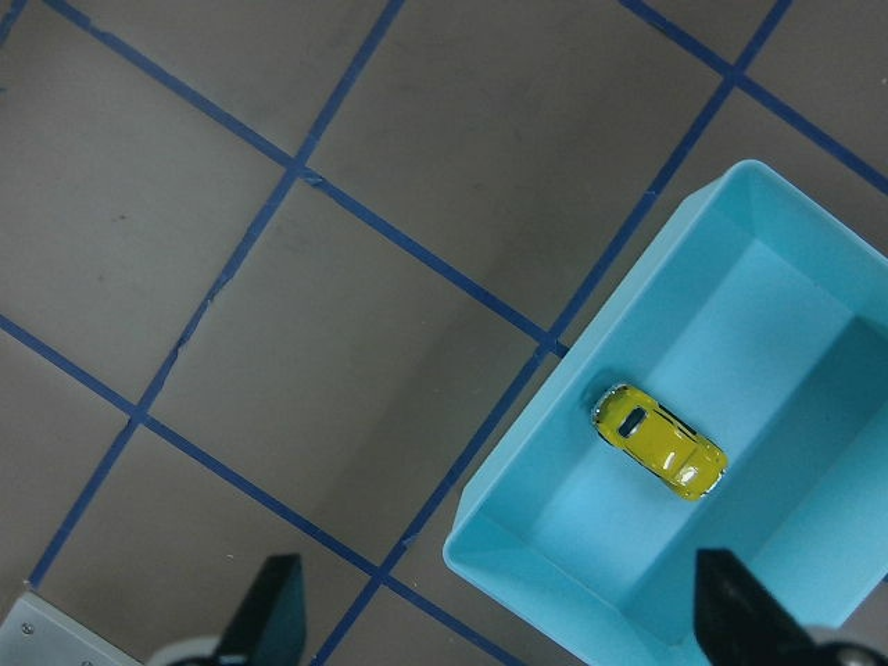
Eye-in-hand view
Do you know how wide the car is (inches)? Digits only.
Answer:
1.8
